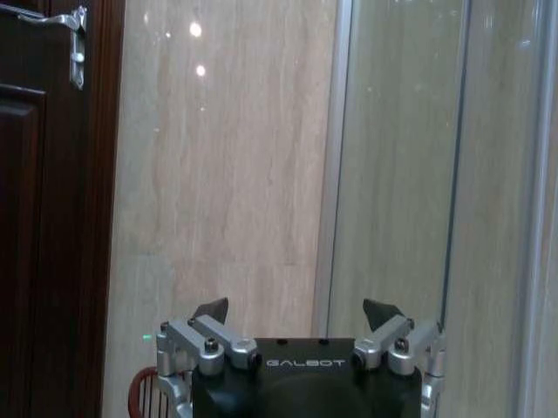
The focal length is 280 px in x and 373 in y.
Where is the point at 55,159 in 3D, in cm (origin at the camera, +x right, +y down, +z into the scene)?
(-56.6, -10.3, 68.1)

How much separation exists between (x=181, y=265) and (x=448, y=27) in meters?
0.61

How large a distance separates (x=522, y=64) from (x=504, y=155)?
0.08 meters

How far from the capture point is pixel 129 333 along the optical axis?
642 millimetres

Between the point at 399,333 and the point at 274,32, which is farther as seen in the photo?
the point at 274,32

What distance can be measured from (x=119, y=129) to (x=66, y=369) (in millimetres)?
469

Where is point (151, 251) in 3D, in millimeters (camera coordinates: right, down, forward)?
(-311, 61, 647)

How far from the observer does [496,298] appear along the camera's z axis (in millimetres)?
332

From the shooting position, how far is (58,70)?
674 mm

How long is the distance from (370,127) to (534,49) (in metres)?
0.28

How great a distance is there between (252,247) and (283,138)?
0.715 feet

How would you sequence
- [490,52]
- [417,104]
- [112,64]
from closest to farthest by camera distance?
[490,52] → [417,104] → [112,64]

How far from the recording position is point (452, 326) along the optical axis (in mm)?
366

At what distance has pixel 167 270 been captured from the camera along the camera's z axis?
2.153 feet

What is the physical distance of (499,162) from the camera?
33.9 centimetres

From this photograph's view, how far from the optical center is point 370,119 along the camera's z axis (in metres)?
0.58

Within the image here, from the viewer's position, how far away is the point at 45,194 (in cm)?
68.0

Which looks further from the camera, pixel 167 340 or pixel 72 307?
pixel 72 307

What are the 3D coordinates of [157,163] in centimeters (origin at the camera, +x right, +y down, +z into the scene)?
(-29.6, -9.0, 64.4)

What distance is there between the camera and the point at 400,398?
120mm

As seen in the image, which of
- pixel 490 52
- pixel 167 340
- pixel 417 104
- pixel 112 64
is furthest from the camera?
pixel 112 64

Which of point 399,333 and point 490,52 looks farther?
point 490,52

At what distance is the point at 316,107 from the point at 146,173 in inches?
16.80
